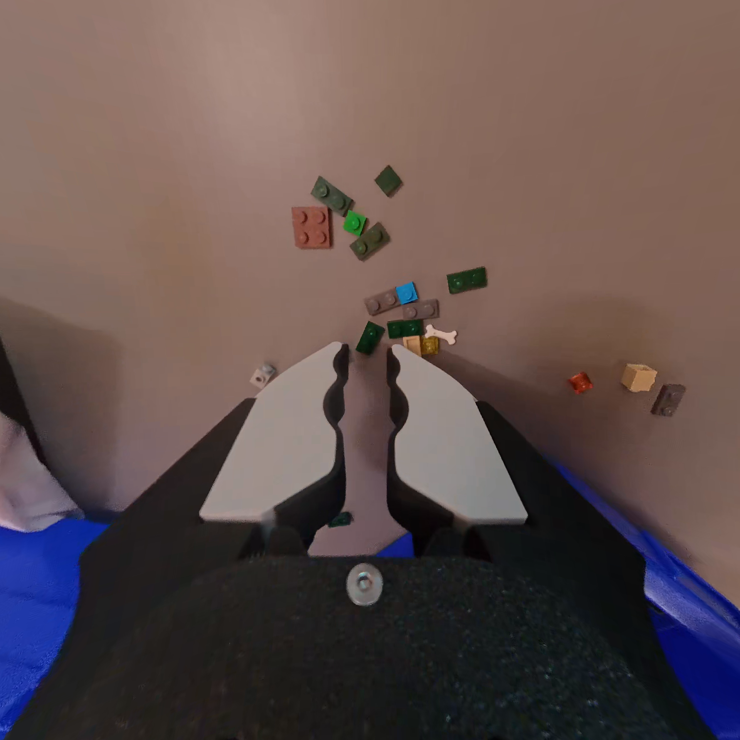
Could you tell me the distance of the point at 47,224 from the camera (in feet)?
0.496

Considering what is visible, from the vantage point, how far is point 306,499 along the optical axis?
0.066m

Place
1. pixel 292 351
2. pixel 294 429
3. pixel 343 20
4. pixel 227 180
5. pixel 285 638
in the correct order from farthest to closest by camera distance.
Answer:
pixel 292 351 → pixel 227 180 → pixel 343 20 → pixel 294 429 → pixel 285 638

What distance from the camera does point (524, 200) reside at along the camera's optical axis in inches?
4.86

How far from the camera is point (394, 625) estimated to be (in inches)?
1.76

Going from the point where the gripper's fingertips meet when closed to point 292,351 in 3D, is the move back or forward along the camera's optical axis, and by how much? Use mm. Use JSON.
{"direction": "forward", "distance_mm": 21}

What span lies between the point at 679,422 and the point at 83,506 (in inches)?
15.74

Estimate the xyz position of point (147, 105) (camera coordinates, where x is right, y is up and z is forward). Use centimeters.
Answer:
(-9.0, 10.7, 12.5)

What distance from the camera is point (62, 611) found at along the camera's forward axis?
17.2cm

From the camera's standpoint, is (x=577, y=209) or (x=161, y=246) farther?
(x=161, y=246)

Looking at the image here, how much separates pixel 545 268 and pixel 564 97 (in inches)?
2.28

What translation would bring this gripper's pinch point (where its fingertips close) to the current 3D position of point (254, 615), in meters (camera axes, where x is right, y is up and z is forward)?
(-0.016, -0.045, -0.098)

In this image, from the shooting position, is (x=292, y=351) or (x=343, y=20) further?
(x=292, y=351)

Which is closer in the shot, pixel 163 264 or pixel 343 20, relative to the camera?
pixel 343 20

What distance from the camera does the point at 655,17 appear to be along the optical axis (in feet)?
0.322

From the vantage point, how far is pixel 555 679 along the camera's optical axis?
0.040 metres

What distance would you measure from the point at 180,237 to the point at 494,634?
7.04 inches

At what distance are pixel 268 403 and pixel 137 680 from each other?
0.060m

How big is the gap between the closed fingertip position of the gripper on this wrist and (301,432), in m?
0.069

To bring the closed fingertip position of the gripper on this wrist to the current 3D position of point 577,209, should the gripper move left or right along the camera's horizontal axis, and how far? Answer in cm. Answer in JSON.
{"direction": "right", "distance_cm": 8.3}

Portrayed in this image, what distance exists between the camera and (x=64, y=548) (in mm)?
206

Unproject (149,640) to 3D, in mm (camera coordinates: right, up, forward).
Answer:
(-30, -37, 43)

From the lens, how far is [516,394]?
0.523 ft

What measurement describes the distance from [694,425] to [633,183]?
0.121 meters

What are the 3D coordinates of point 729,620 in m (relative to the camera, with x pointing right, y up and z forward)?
(0.164, -0.115, 0.142)

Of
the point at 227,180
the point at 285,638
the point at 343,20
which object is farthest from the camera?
the point at 227,180

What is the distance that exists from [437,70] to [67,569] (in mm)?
325
